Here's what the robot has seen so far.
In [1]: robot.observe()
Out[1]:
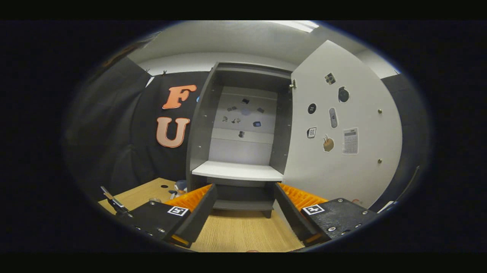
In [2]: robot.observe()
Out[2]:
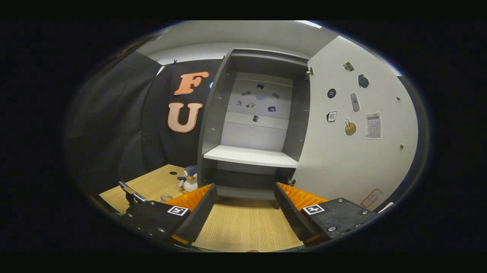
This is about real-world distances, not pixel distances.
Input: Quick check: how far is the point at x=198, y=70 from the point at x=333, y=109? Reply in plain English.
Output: The 3D distance between the point at x=198, y=70 and the point at x=333, y=109 comes to 45.7 inches.
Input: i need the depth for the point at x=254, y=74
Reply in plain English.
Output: The depth of the point at x=254, y=74 is 29.1 inches.
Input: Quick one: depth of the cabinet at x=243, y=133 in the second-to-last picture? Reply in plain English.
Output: From the lens, the cabinet at x=243, y=133 in the second-to-last picture is about 31.3 inches away.
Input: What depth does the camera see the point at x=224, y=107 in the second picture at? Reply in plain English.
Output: The camera is separated from the point at x=224, y=107 in the second picture by 25.6 inches.
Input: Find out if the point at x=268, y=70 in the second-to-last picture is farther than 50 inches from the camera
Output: Nope.
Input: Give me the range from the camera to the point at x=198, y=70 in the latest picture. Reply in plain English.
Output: The distance from the camera to the point at x=198, y=70 in the latest picture is 36.1 inches.
